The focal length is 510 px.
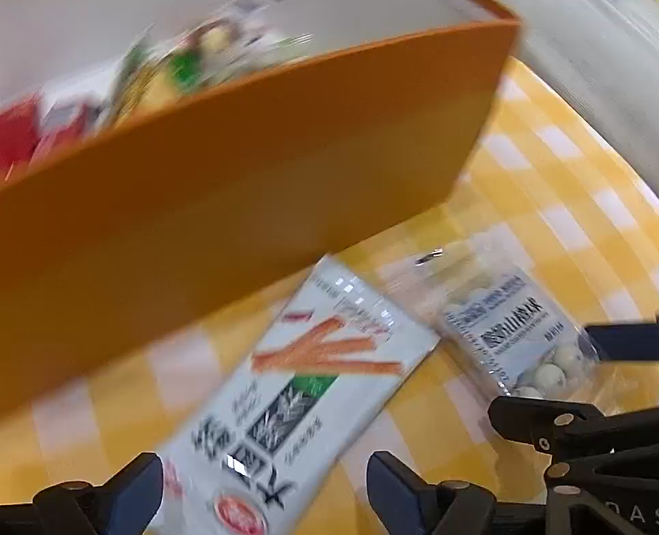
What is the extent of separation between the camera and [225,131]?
0.463 feet

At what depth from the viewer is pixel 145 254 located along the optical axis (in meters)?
0.159

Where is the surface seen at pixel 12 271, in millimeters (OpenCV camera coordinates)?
(-89, -1, 125)

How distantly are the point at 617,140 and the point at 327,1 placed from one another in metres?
0.342

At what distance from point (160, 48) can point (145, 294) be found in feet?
0.744

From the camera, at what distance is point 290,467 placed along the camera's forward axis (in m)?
0.180

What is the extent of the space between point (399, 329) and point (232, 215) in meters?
0.090

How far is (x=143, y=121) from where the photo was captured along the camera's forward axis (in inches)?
4.76

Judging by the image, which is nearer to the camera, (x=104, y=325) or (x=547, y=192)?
(x=104, y=325)

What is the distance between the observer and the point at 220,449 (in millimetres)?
179

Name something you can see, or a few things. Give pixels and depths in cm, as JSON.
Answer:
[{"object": "orange box", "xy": [140, 267], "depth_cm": 16.2}, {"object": "white spicy-strip packet", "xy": [289, 418], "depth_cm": 18.8}]

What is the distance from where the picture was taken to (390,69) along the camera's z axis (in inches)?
6.44

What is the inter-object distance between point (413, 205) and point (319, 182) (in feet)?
0.261

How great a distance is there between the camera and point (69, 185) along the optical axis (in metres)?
0.119

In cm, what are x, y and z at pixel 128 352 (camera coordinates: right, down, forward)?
(-8.4, 3.4, 19.9)

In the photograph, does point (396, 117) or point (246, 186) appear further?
point (396, 117)

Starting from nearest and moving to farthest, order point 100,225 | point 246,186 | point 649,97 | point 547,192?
point 100,225 → point 246,186 → point 547,192 → point 649,97

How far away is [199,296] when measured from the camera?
0.200 metres
